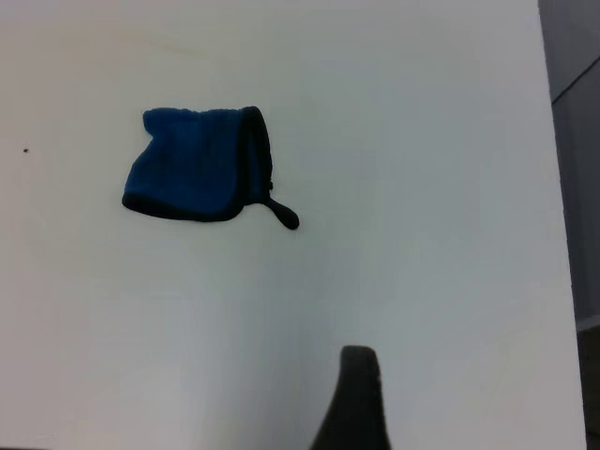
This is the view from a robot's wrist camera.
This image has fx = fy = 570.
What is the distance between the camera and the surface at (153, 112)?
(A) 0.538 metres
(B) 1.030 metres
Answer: A
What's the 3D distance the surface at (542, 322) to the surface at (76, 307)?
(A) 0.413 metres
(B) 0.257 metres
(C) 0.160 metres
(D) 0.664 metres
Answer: A
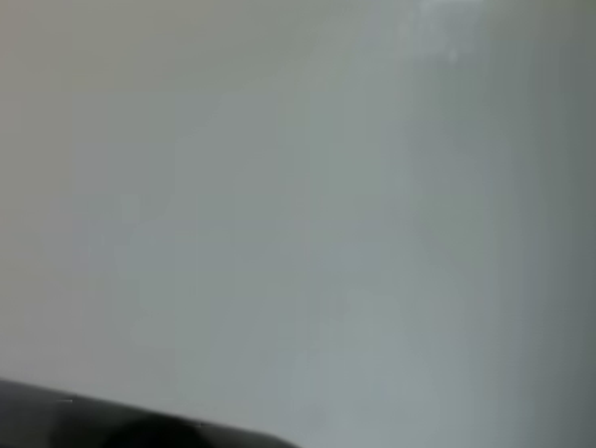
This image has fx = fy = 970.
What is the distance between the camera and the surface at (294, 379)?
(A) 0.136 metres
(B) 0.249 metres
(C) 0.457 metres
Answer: C
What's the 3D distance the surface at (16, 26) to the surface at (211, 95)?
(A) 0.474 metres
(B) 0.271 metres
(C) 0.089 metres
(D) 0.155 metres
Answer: C
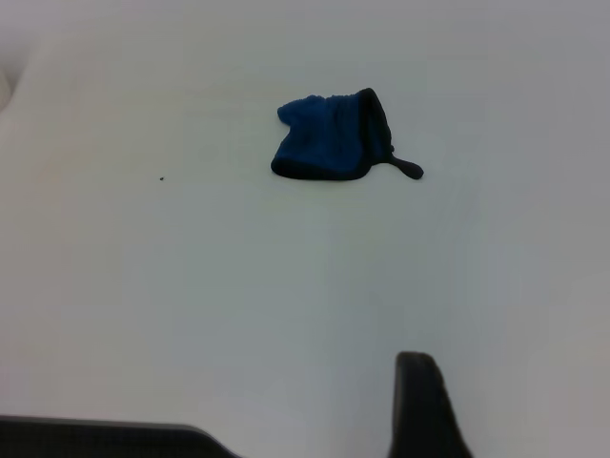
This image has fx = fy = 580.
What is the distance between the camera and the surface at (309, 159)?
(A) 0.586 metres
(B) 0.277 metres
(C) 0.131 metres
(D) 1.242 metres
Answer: A
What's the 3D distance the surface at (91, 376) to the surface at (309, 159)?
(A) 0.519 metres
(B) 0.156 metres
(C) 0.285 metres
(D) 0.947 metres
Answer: C
